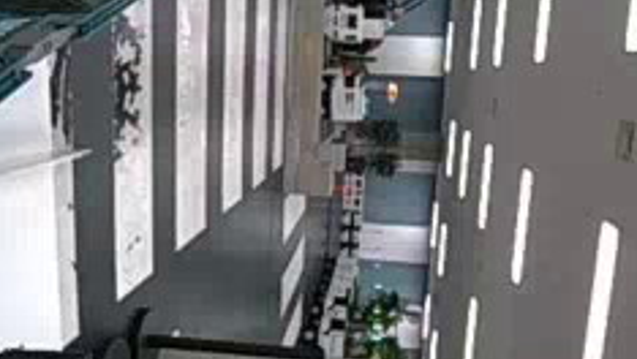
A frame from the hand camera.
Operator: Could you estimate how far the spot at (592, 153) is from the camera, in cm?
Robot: 449.0 centimeters
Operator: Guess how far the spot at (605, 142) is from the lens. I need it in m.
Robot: 4.262 meters
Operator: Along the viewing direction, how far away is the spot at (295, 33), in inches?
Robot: 268.0 inches
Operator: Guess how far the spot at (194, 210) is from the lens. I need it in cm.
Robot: 356.4 centimeters
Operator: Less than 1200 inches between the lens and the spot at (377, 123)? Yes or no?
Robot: yes
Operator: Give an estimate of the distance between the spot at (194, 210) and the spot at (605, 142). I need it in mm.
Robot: 2936 millimeters
